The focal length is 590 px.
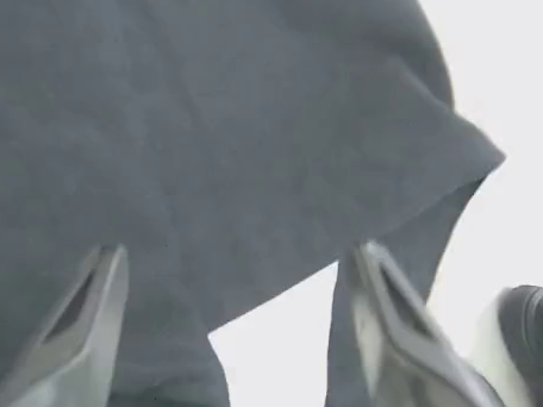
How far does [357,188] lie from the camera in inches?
8.66

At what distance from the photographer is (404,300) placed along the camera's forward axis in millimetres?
98

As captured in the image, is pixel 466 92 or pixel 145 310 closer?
pixel 145 310

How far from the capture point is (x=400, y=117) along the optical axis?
0.779ft

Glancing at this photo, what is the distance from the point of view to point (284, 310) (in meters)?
0.195

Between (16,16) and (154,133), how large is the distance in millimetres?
49

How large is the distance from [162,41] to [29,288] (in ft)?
0.283

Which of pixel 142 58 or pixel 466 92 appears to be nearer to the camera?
pixel 142 58

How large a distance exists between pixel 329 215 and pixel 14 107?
11.2cm

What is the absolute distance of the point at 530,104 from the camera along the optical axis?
13.53 inches

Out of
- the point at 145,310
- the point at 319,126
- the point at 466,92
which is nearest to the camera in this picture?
the point at 145,310

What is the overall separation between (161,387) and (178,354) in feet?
0.033

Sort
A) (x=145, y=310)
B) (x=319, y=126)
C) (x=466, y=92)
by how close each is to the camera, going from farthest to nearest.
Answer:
(x=466, y=92) > (x=319, y=126) > (x=145, y=310)

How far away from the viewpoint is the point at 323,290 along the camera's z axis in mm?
207

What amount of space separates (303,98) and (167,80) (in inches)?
2.14

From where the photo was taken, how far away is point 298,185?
0.204 m

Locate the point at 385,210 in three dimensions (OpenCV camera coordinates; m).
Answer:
(0.042, 0.002, 0.227)

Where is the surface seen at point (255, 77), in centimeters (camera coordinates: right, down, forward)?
(-0.6, -4.3, 20.0)

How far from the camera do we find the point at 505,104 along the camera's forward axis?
32.7 cm

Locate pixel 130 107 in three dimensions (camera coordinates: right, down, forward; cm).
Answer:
(-4.1, -2.8, 16.6)

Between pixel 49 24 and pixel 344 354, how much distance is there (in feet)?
0.471

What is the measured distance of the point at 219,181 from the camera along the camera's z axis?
0.184 m

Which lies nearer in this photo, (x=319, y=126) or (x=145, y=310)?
(x=145, y=310)
